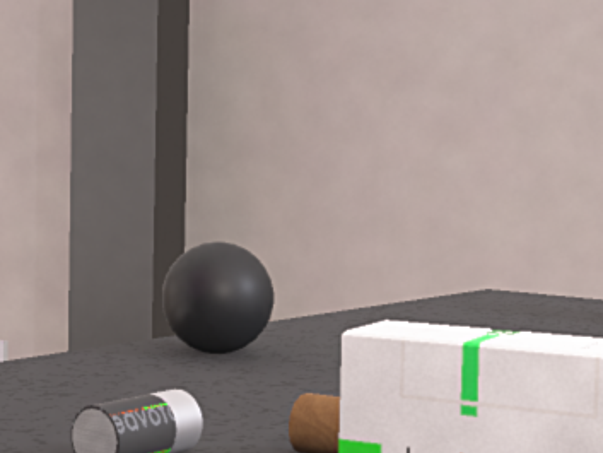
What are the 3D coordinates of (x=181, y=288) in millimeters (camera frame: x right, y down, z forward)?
(-69, 36, 865)

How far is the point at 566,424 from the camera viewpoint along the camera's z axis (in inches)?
13.50

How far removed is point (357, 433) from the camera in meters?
0.367

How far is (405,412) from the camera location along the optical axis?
36.1 cm

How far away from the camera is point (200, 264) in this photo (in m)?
0.866

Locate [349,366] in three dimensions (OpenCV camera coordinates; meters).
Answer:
(0.012, 0.034, 0.367)

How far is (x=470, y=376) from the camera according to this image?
35.3 centimetres

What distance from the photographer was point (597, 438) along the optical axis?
34.0cm

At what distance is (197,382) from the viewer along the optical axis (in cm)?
79.2

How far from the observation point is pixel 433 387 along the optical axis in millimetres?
357

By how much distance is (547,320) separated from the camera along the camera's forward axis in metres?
1.088

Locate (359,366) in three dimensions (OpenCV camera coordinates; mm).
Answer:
(14, 34, 366)
